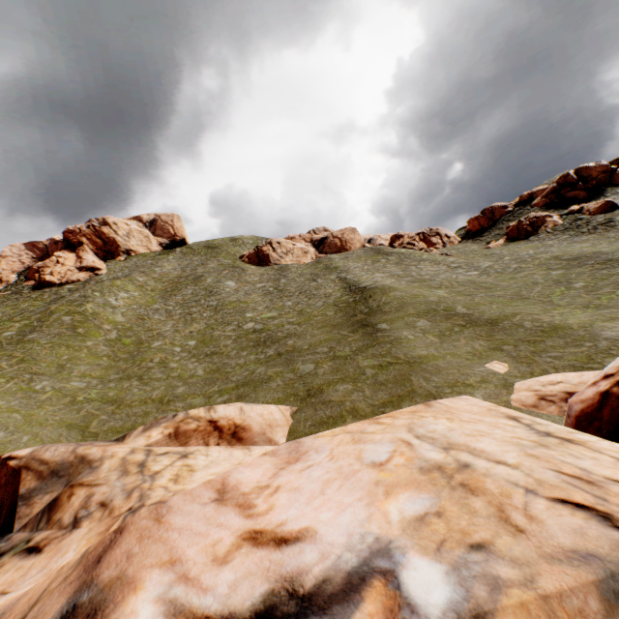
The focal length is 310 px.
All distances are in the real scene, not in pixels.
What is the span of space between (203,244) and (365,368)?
2841 inches

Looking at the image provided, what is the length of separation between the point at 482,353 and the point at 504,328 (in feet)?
10.1

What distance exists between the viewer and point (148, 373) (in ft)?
80.3

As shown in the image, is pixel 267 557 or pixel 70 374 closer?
pixel 267 557

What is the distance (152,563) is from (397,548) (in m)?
1.97

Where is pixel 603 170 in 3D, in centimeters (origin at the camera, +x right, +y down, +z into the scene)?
(4265, -2017, 4497)

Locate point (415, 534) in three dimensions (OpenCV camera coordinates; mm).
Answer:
(855, 1815, 2498)

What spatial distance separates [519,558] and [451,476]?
1123mm

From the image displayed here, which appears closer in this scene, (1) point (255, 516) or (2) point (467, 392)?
(1) point (255, 516)

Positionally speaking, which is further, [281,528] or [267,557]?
[281,528]

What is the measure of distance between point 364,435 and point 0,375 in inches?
1100

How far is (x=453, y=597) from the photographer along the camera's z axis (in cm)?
192

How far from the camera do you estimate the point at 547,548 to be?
7.06 feet

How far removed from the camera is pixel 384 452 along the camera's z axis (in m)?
4.04

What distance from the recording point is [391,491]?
3133mm

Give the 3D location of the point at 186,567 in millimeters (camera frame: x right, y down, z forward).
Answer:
(-991, 2072, 2488)

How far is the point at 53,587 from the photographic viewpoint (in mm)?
2770

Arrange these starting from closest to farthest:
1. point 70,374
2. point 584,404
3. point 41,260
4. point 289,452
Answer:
1. point 289,452
2. point 584,404
3. point 70,374
4. point 41,260

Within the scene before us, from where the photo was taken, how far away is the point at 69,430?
56.3 feet

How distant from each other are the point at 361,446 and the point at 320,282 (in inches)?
1438

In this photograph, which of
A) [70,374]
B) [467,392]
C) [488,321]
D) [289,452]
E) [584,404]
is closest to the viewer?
[289,452]

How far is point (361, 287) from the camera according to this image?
3291 cm

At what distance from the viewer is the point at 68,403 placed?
19.9 metres
